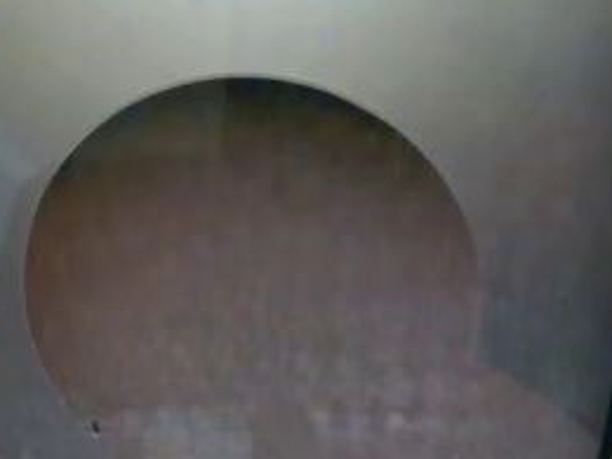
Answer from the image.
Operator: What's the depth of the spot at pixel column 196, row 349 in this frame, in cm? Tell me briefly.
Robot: I'd estimate 7.7 centimeters.
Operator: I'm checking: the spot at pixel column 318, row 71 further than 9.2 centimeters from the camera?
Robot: nope
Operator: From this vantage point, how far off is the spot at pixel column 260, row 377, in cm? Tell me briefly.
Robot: It's about 7.8 centimeters away.
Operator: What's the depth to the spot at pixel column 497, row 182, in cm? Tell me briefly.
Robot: Roughly 7.1 centimeters.
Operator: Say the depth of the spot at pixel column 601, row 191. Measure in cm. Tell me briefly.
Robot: Depth: 7.2 centimeters.
